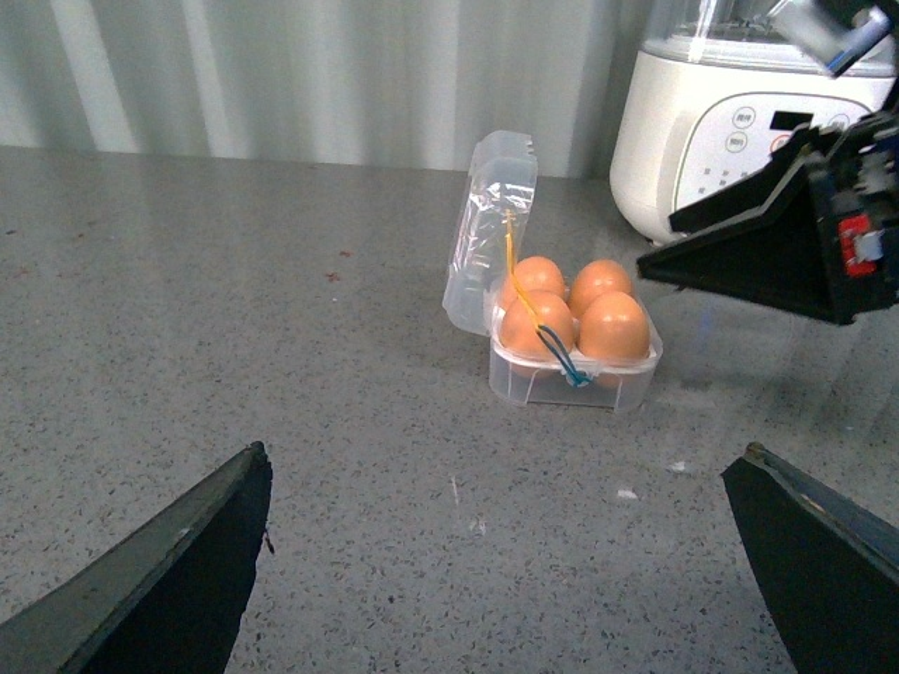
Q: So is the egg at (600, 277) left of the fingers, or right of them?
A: I'd say right.
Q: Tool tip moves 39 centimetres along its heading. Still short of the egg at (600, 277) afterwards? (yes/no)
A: No
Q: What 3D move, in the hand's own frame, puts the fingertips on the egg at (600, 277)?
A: Shift 8.7 centimetres right, 6.9 centimetres down and 24.7 centimetres forward.
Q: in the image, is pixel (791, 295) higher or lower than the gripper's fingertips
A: Pixel (791, 295) is higher in the image.
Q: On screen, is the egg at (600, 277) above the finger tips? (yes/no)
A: Yes.
